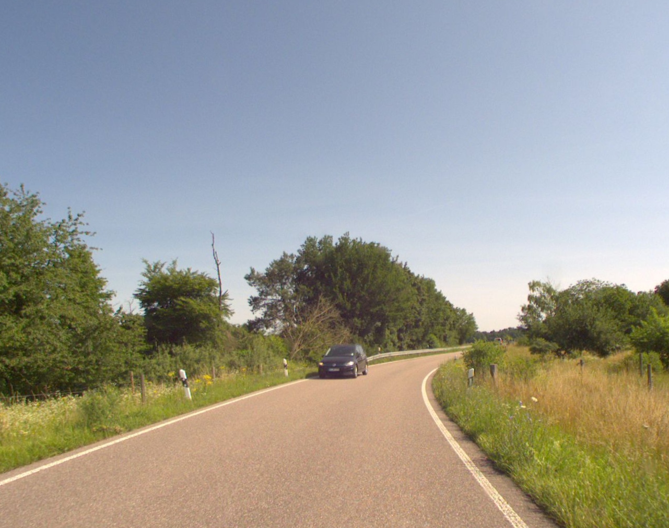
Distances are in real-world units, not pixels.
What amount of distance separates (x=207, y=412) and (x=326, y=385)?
26.4 feet

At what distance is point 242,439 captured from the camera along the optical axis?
7.88 metres

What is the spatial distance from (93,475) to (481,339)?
17.4m

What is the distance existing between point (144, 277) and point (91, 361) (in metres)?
10.9

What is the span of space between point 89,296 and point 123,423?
19.6 m

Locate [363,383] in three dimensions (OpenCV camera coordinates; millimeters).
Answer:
(1143, 4641, 19403)

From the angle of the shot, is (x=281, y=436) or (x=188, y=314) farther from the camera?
(x=188, y=314)

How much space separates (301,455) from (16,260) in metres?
20.3

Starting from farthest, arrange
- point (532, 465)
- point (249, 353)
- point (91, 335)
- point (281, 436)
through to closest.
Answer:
point (249, 353), point (91, 335), point (281, 436), point (532, 465)

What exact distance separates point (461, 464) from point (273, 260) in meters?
46.7

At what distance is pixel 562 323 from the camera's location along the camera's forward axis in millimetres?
47259

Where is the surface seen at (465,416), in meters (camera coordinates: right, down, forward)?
(2.38, 2.71, 8.80)

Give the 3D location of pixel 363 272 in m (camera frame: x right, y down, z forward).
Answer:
(2.80, 0.84, 48.70)

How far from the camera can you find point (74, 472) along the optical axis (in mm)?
6048

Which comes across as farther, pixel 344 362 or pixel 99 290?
pixel 99 290

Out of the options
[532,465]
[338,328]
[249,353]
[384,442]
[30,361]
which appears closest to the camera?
[532,465]

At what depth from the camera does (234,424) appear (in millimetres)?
9612

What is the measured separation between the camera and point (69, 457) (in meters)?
6.85

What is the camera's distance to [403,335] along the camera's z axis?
197 ft

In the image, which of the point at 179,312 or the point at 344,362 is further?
the point at 179,312

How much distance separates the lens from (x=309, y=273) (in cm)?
5245

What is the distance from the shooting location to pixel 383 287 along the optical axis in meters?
48.2

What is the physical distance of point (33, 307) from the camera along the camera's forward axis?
2083cm
